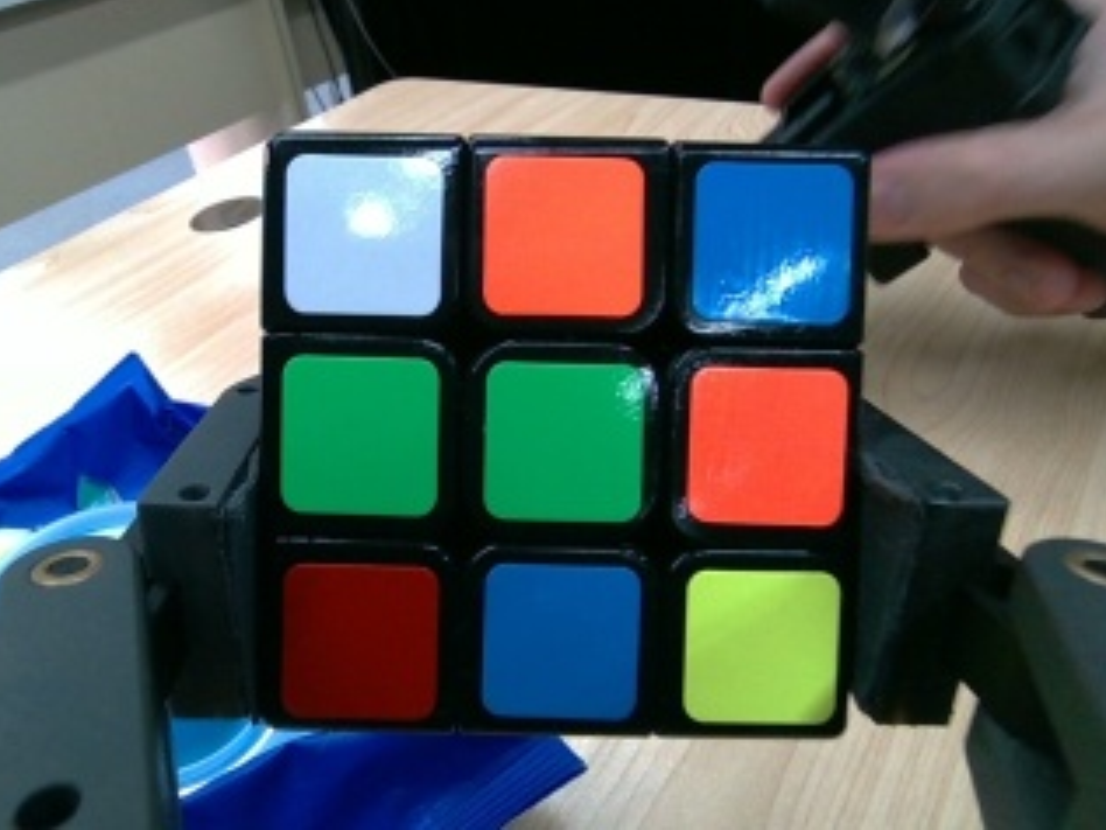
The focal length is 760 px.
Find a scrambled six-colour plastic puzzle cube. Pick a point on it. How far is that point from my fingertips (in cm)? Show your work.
Where the fingertips would meet: pixel (519, 452), depth ≈ 11.2 cm
Scrambled six-colour plastic puzzle cube: pixel (561, 309), depth ≈ 7.9 cm
Forward = object depth - fingertip depth = 7.9 - 11.2 = -3.3 cm
Right of the fingertips ≈ 0.1 cm
Down from the fingertips ≈ -1.7 cm
Distance = √(forward² + right² + down²) = √((-3.3)² + 0.1² + (-1.7)²) = 3.7 cm
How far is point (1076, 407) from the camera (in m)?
0.236
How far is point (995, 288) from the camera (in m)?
0.224
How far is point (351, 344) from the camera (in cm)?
7.9
